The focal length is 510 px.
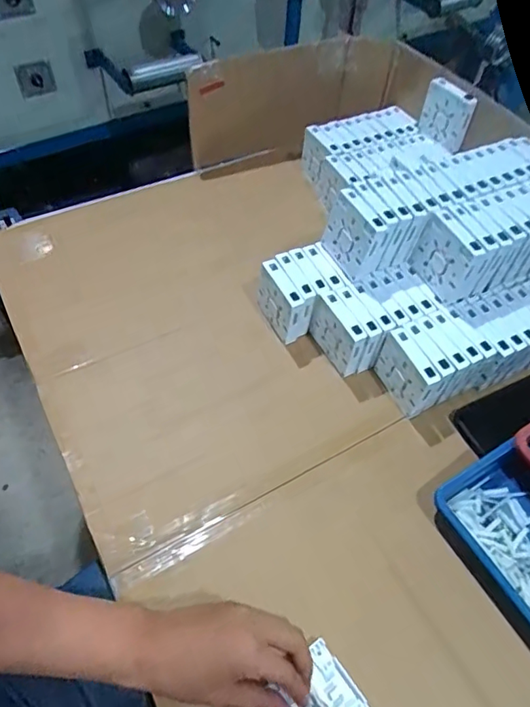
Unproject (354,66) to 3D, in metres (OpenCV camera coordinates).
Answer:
(0.164, -0.524, 0.933)

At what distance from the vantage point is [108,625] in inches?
16.20

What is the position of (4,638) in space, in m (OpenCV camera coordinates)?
(-0.192, 0.210, 0.377)

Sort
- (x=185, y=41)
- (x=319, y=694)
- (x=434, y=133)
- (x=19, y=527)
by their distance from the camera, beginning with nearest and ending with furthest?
(x=319, y=694) < (x=434, y=133) < (x=19, y=527) < (x=185, y=41)

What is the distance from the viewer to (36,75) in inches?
51.92

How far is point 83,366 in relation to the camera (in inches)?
27.40

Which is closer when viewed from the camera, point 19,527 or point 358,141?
point 358,141

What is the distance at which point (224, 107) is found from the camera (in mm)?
924

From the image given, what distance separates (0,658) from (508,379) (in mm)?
642

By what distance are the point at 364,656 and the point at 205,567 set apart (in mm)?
203

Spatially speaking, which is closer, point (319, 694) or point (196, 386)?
point (319, 694)

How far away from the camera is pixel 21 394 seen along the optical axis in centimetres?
144.0

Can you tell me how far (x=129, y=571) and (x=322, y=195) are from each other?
2.164ft

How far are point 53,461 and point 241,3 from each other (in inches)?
54.78

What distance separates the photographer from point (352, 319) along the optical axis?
64.5 cm

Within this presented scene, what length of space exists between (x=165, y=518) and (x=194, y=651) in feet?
0.581

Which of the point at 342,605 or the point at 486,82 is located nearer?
the point at 342,605

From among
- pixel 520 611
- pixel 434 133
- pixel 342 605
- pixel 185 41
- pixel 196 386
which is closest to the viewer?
pixel 520 611

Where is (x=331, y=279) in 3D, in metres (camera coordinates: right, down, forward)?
(0.089, -0.099, 0.682)

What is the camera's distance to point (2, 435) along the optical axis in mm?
1406

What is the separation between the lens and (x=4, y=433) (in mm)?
1406

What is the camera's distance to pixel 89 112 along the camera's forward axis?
1462 millimetres

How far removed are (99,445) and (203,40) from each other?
53.76 inches
